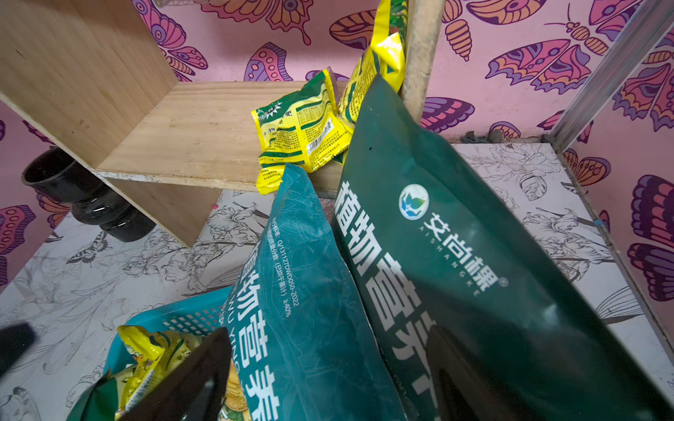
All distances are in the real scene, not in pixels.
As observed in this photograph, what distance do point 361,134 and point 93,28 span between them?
360 mm

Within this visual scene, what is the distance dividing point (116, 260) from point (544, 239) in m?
0.812

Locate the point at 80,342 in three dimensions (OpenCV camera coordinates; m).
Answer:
(-0.427, 0.217, 0.402)

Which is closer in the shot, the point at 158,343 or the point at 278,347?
the point at 278,347

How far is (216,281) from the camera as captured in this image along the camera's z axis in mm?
432

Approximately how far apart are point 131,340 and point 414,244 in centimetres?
29.5

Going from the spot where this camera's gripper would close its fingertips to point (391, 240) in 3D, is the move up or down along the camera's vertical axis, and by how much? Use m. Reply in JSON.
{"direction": "up", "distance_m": 0.031}

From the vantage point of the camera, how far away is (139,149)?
0.314 m

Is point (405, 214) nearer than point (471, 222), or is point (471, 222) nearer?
point (471, 222)

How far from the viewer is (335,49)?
47.6 centimetres

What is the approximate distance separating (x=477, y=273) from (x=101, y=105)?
0.431 m

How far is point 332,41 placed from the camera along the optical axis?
0.465 m

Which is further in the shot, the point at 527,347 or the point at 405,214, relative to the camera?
the point at 405,214

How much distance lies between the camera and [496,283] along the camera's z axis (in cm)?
9.5

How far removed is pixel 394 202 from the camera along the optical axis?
0.145m

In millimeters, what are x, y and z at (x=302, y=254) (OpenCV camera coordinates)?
(-23, 37, 192)

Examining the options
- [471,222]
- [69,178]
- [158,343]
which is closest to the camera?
[471,222]

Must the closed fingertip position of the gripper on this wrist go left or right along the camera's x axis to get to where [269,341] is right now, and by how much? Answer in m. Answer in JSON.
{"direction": "left", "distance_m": 0.043}

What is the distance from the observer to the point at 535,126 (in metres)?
0.538

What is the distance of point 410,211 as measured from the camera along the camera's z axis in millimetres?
135

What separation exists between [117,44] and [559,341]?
1.603ft

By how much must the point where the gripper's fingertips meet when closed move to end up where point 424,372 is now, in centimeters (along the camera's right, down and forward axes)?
(4.7, 2.8, 2.4)

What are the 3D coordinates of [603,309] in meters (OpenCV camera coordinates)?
(0.392, 0.139, 0.340)

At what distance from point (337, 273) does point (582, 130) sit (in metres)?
0.650

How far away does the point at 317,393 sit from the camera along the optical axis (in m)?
0.136

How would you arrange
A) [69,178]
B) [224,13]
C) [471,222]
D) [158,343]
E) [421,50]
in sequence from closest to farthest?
1. [471,222]
2. [421,50]
3. [158,343]
4. [69,178]
5. [224,13]

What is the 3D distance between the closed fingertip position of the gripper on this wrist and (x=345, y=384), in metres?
0.062
